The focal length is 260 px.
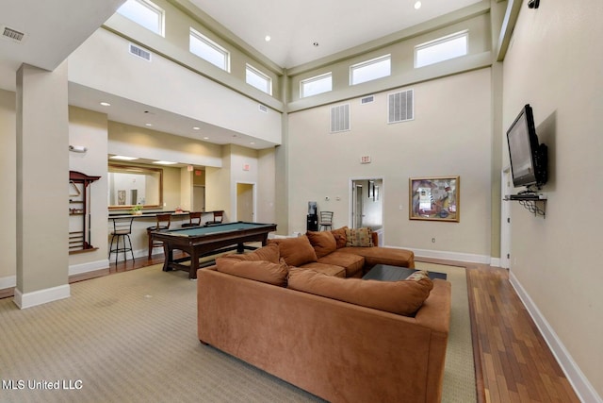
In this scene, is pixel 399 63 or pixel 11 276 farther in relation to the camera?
pixel 399 63

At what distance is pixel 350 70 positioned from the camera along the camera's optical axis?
7727 millimetres

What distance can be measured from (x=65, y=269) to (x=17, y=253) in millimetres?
583

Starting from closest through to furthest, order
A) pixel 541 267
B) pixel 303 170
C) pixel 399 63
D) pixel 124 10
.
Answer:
1. pixel 541 267
2. pixel 124 10
3. pixel 399 63
4. pixel 303 170

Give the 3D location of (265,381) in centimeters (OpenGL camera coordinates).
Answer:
(-29, -142, -203)

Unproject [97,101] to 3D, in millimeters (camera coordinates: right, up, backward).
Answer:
(-3767, 1844, -4742)

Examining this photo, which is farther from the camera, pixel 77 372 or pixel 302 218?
pixel 302 218

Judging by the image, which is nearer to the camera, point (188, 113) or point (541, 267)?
point (541, 267)

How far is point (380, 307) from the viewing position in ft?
5.21

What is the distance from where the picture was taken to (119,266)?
5.40m

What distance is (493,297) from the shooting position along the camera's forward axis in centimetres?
380

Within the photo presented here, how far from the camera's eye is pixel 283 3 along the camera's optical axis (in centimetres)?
632

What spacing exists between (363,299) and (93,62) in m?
5.49

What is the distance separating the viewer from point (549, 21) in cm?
279

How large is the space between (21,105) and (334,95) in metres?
6.72

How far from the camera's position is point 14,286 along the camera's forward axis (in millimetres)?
4254

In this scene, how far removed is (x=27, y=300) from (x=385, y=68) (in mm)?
8676

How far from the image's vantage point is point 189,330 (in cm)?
283

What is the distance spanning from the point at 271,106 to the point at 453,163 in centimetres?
549

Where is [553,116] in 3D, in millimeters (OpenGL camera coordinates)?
(2582, 869, -2631)

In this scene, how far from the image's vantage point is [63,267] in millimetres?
3730

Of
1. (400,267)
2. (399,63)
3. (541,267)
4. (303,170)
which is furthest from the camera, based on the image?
(303,170)

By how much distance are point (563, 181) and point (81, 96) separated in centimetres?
686
